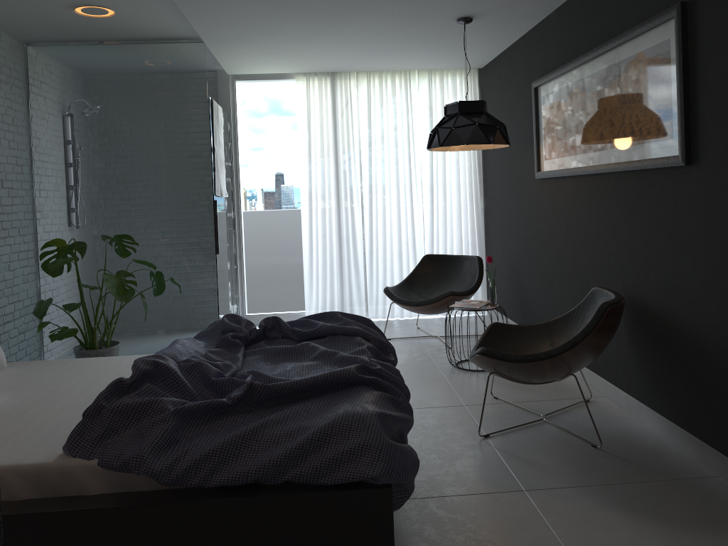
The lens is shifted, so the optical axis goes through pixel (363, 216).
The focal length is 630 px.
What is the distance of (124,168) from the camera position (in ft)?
16.4

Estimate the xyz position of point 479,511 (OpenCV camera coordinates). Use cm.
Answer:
(45, 116, 246)

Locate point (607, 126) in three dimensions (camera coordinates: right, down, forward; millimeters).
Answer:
(1389, -518, 3582)

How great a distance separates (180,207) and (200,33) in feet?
4.51

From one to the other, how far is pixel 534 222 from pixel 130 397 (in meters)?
3.51

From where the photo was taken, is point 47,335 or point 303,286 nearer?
point 47,335

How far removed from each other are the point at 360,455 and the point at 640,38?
97.4 inches

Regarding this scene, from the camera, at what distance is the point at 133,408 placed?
83.6 inches

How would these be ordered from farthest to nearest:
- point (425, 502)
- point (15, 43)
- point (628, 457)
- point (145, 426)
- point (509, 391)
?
point (15, 43), point (509, 391), point (628, 457), point (425, 502), point (145, 426)

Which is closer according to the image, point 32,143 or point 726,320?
point 726,320

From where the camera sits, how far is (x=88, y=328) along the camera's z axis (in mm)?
4289

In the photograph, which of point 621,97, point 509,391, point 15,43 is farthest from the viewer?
point 15,43

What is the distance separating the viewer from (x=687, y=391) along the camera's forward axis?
9.55 feet

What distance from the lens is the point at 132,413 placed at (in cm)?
212

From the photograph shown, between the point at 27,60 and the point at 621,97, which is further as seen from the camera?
the point at 27,60

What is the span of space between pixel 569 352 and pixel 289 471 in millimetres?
1592

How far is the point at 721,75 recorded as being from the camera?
2574mm

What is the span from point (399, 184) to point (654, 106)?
340 centimetres

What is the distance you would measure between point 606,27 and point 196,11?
2.50 meters

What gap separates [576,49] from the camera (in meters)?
3.97

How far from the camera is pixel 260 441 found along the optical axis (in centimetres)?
206

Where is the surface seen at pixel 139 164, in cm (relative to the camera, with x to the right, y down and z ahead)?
(-179, -42, 501)

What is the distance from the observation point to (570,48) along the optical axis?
13.4 feet
